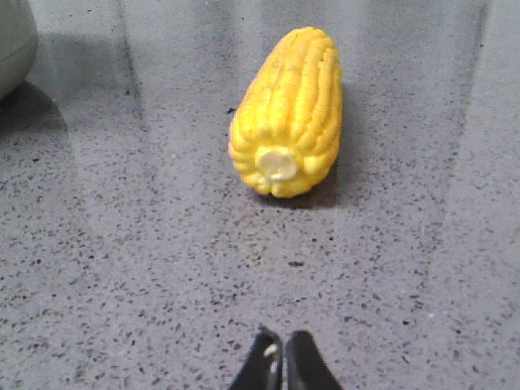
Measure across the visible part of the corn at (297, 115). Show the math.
Actual size ≈ 5.3 cm
Edges: (247, 88), (341, 139)
Size in the image = √((341 − 247)² + (139 − 88)²) = 107 px
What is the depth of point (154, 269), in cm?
20.1
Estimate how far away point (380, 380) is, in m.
0.16
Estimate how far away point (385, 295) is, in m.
0.19
